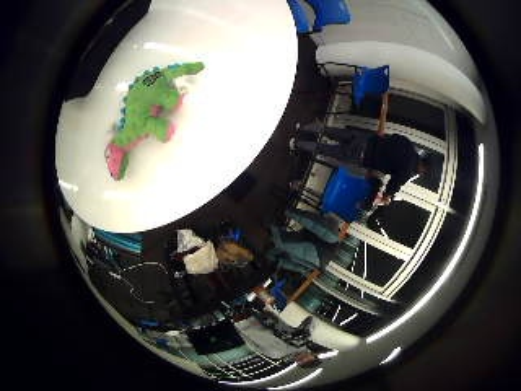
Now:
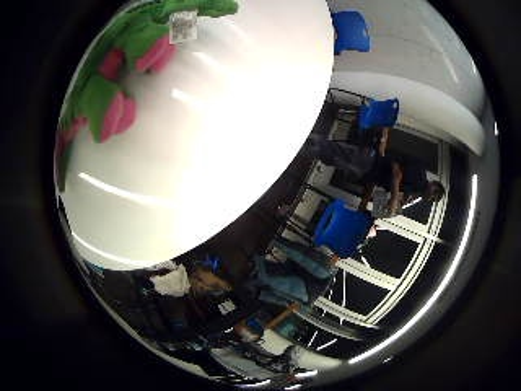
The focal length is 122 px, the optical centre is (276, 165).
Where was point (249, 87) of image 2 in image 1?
[227, 99]
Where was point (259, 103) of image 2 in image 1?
[236, 106]
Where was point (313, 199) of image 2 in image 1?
[325, 173]
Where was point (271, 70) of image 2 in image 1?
[238, 83]
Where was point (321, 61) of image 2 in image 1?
[282, 55]
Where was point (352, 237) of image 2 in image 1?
[354, 200]
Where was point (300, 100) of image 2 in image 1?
[267, 93]
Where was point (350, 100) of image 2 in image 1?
[345, 70]
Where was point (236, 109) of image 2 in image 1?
[223, 114]
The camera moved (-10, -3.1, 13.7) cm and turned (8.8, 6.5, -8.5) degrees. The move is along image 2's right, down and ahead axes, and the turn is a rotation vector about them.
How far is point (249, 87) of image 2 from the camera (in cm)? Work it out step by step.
Same point in image 1: (227, 99)
Lens distortion: too large to triangulate
Depth ≈ 16.9 cm
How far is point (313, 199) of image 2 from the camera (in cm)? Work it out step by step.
Same point in image 1: (325, 173)
Lens distortion: small
With the camera's turn undone = (325, 173) rotated by (-8.8, -6.5, 8.5) degrees = (308, 198)
Disparity in x = 308 - 313 = -5 px, too small to triangulate
Depth ≈ 229.4 cm
